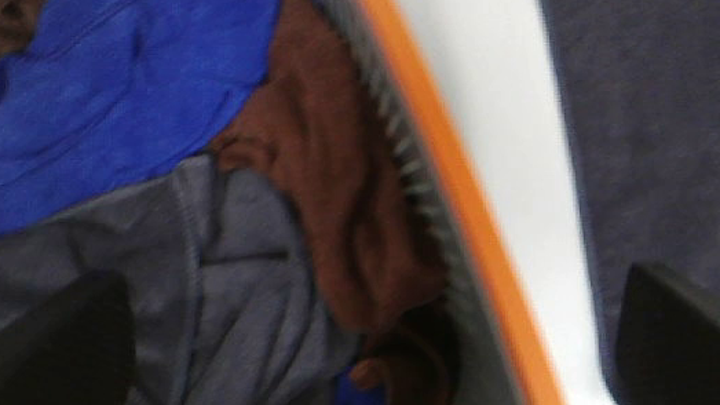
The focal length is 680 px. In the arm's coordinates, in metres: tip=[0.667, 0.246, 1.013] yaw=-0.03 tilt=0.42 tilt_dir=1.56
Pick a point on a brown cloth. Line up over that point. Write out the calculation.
Brown cloth: pixel (339, 196)
Going straight down, the gripper lands at: (370, 229)
Error right in the picture ≈ -0.015 m
Error up in the picture ≈ 0.015 m
Picture right, in the arm's axes = (cos(yaw), sin(yaw)) = (cos(-0.03), sin(-0.03)) = (1.000, -0.030)
Picture up, in the arm's axes = (-sin(yaw), cos(yaw)) = (0.030, 1.000)
Move = error right × picture right + error up × picture up = -0.015 × (1.000, -0.030) + 0.015 × (0.030, 1.000) = (-0.015, 0.015) m
Target = tip + move = (0.667, 0.246) + (-0.015, 0.015) = (0.652, 0.261) m
Length of the move = √((-0.015)² + 0.015²) = 0.021 m
Lined up already (within 0.02 m)? 0.021 ≥ 0.02, so no
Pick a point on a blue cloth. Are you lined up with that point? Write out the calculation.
Blue cloth: pixel (119, 72)
Going straight down, the gripper lands at: (370, 229)
Error right in the picture ≈ -0.134 m
Error up in the picture ≈ 0.077 m
Picture right, in the arm's axes = (cos(yaw), sin(yaw)) = (cos(-0.03), sin(-0.03)) = (1.000, -0.030)
Picture up, in the arm's axes = (-sin(yaw), cos(yaw)) = (0.030, 1.000)
Move = error right × picture right + error up × picture up = -0.134 × (1.000, -0.030) + 0.077 × (0.030, 1.000) = (-0.132, 0.081) m
Target = tip + move = (0.667, 0.246) + (-0.132, 0.081) = (0.535, 0.327) m
Length of the move = √((-0.132)² + 0.081²) = 0.155 m
Lined up (within 0.02 m)? 0.155 ≥ 0.02, so no
